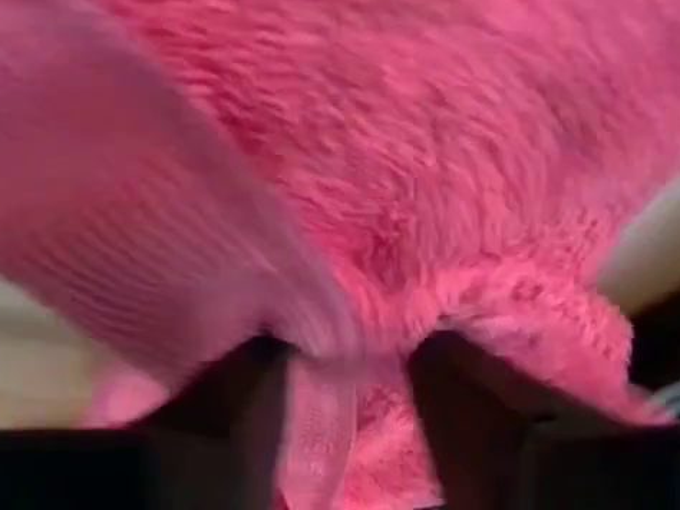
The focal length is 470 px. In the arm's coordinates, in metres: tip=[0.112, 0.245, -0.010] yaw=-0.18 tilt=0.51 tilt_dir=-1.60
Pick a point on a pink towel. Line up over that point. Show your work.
Pink towel: at (333, 403)
Going straight down, the gripper lands at: (348, 333)
Offset right in the picture: about -0.003 m
Offset up in the picture: about -0.016 m
Picture right, in the arm's axes = (cos(yaw), sin(yaw)) = (cos(-0.18), sin(-0.18)) = (0.984, -0.179)
Picture up, in the arm's axes = (-sin(yaw), cos(yaw)) = (0.179, 0.984)
Move = offset right * picture right + offset up * picture up = -0.003 * (0.984, -0.179) + (-0.016) * (0.179, 0.984) = (-0.006, -0.015) m
Target = tip + move = (0.112, 0.245) + (-0.006, -0.015) = (0.106, 0.230) m
Length of the move = sqrt((-0.006)^2 + (-0.015)^2) = 0.016 m
Lined up to begin with (within 0.02 m)? 0.016 < 0.02, so yes
